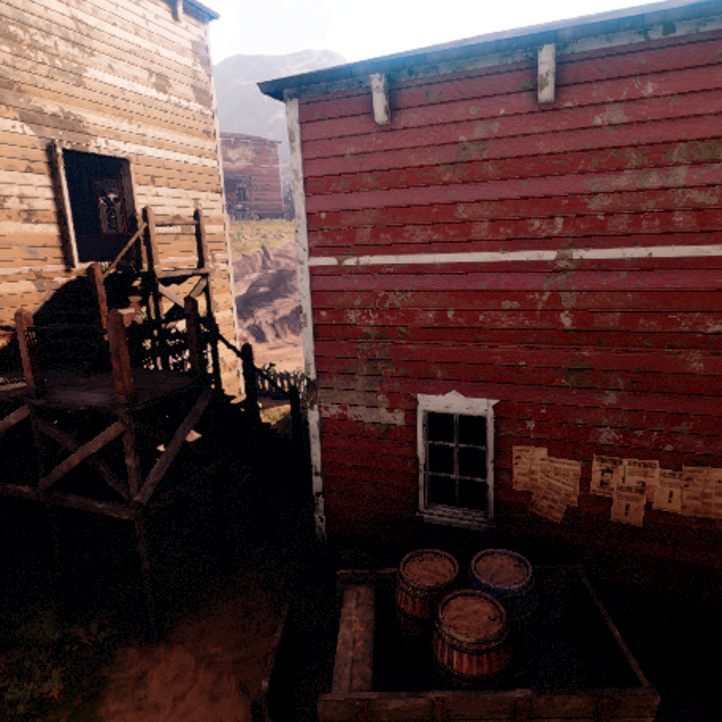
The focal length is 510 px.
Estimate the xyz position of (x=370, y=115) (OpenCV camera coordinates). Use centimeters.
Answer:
(12, -287, 577)

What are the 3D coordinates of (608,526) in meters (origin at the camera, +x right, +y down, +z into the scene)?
(2.85, 1.87, 5.82)

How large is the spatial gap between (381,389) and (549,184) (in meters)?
3.10

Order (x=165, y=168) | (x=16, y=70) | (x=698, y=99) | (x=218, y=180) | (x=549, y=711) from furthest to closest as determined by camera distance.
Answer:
(x=218, y=180) → (x=165, y=168) → (x=16, y=70) → (x=698, y=99) → (x=549, y=711)

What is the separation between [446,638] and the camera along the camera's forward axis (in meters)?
4.39

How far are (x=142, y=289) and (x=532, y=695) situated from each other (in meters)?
8.26

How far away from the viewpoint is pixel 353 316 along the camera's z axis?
6.45 meters

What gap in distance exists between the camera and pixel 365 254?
6186 millimetres

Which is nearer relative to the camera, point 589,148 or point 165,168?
point 589,148

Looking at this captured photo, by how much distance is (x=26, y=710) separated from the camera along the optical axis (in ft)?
20.4

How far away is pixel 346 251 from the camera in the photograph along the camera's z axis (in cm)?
628

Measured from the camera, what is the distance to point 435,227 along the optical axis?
19.0ft

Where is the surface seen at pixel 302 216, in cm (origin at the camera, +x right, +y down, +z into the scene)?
(-73, -185, 638)

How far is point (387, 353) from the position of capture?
6.38 m

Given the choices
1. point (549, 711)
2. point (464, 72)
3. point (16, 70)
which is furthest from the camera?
point (16, 70)

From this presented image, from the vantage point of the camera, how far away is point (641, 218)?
4959 millimetres

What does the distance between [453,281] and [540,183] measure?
4.60ft

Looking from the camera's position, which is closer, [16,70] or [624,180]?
[624,180]

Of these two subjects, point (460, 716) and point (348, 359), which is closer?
point (460, 716)

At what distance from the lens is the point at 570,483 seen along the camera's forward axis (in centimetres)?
585

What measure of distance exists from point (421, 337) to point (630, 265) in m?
2.40

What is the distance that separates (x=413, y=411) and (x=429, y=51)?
4.10 metres

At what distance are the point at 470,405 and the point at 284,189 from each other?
205 ft
